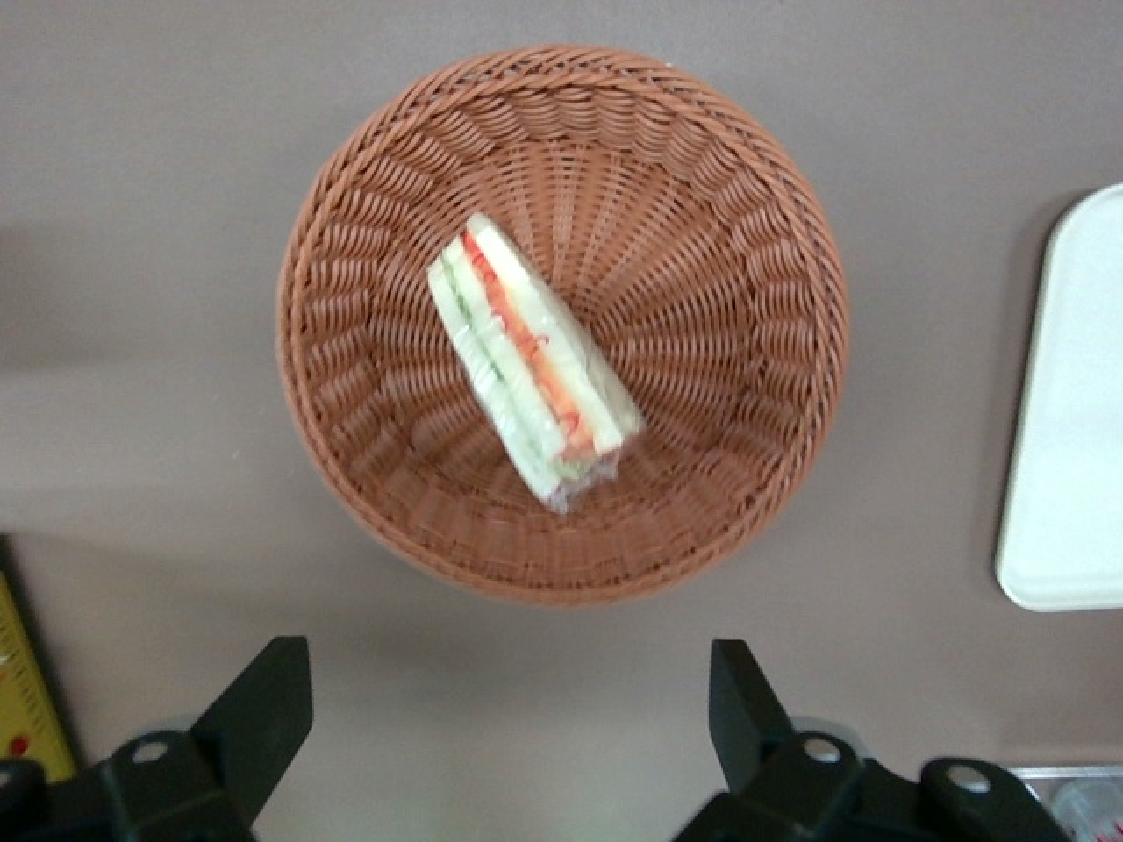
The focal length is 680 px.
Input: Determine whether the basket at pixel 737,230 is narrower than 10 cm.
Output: no
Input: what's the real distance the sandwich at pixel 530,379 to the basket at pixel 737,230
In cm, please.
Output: 14.6
